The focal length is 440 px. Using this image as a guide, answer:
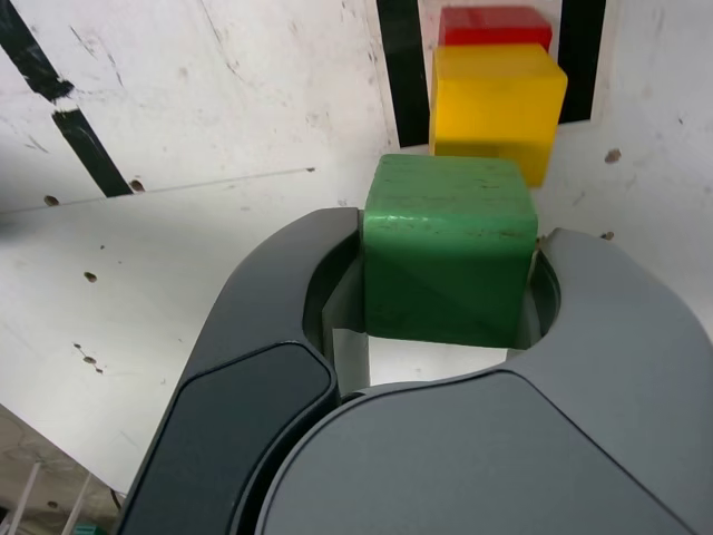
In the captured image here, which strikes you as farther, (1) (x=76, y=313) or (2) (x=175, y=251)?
(1) (x=76, y=313)

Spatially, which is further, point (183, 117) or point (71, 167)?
point (71, 167)

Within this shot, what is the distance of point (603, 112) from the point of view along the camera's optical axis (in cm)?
21.2

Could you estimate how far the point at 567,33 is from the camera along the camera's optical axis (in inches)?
7.53

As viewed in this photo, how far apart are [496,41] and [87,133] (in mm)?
224

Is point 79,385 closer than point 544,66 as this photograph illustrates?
No

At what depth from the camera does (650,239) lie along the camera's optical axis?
0.846 feet

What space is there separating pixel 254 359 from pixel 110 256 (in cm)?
28.9

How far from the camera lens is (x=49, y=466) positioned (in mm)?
2003

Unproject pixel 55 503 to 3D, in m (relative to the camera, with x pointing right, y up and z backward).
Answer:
(-1.572, -1.240, -2.274)

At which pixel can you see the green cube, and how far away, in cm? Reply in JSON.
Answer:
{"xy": [449, 247], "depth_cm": 9.9}

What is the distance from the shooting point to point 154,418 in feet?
1.55

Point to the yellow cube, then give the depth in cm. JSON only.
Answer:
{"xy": [497, 105], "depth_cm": 13.7}

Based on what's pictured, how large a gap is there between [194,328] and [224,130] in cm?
18.3

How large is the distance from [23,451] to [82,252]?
2238mm

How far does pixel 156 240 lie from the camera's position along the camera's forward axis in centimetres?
29.8

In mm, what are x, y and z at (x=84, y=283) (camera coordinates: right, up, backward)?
(-209, -12, -336)

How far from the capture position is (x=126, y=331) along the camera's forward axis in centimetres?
37.2

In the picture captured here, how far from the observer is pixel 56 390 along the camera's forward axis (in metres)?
0.45
